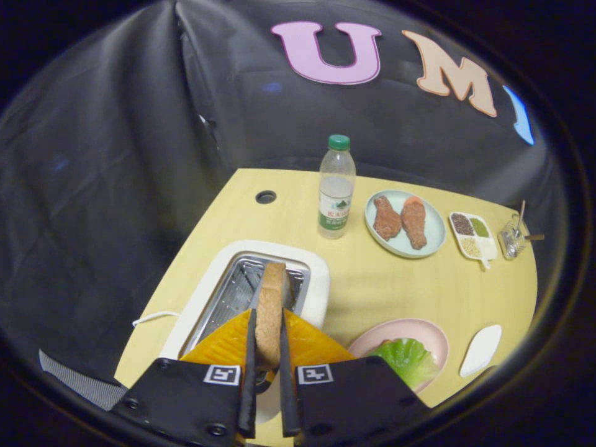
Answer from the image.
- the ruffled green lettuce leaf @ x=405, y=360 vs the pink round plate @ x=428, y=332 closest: the ruffled green lettuce leaf
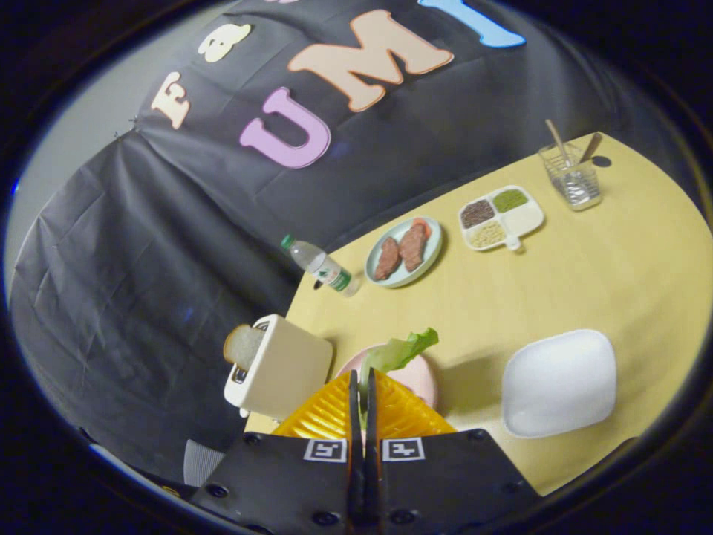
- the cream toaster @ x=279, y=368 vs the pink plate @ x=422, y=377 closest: the pink plate
